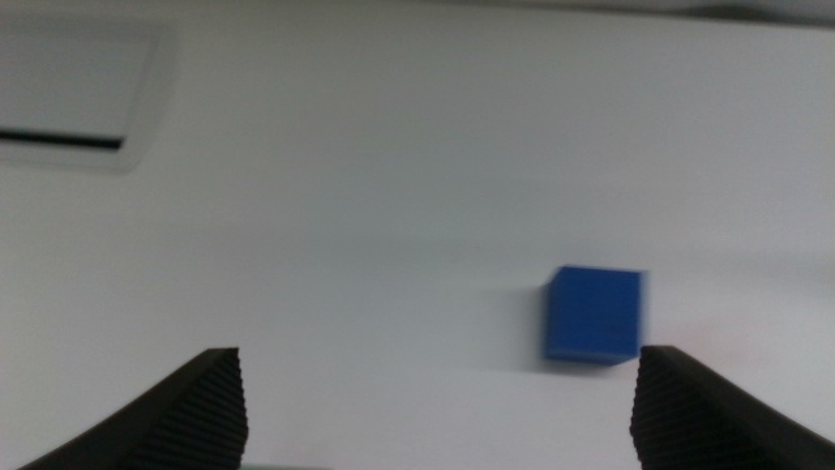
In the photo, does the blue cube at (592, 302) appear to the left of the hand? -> No.
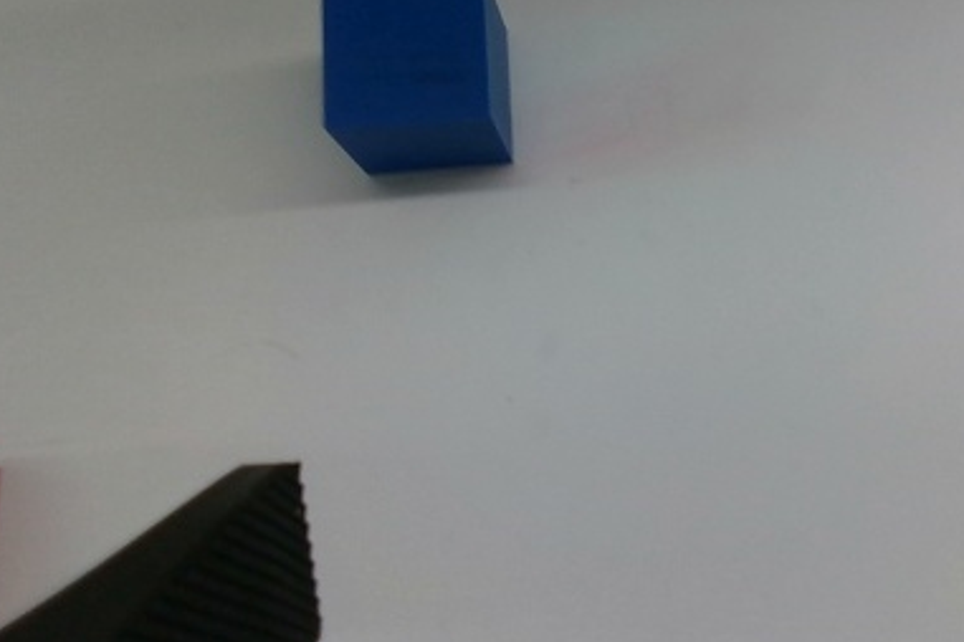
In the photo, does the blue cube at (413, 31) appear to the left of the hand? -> Yes.
